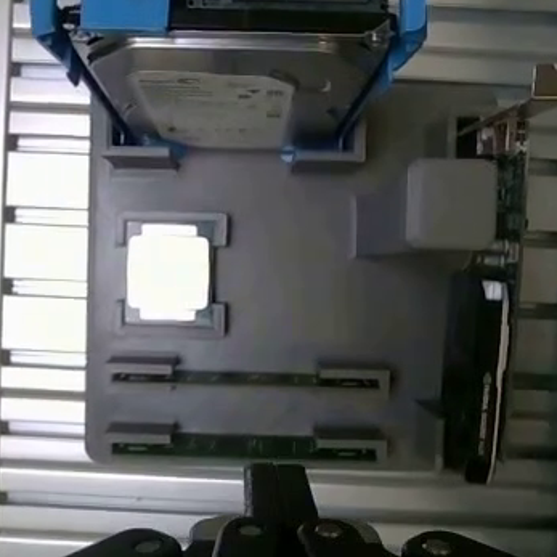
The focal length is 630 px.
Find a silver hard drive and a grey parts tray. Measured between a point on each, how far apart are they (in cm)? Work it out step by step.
Silver hard drive: pixel (225, 87), depth ≈ 23.0 cm
Grey parts tray: pixel (260, 223), depth ≈ 33.8 cm
Offset in the image plane ≈ 4.2 cm
Depth offset = 33.8 − 23.0 = 10.8 cm
Distance = √(offset in the image plane² + depth offset²) = √(4.2² + 10.8²) = 11.6 cm
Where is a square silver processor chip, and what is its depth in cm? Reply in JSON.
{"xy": [172, 268], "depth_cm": 32.7}
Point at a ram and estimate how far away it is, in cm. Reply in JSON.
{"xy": [244, 445], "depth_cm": 34.1}
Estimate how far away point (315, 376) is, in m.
0.337
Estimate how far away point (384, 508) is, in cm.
35.3
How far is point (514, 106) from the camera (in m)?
0.237
